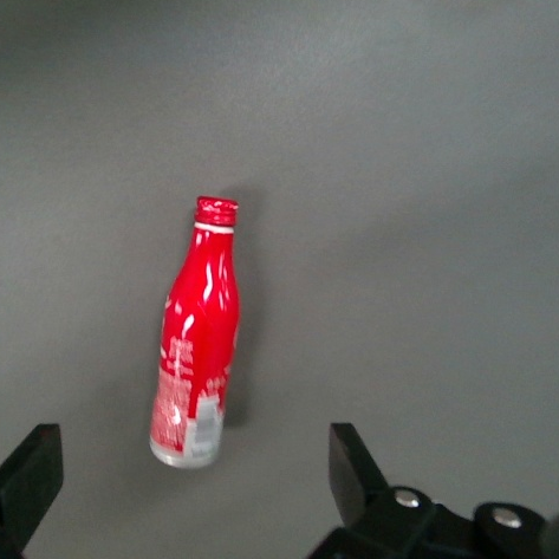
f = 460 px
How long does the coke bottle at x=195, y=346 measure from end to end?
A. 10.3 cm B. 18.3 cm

B.

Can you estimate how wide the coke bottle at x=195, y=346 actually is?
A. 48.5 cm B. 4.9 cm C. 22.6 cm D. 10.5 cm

B.

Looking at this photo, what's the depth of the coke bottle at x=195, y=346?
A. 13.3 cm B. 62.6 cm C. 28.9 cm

C.

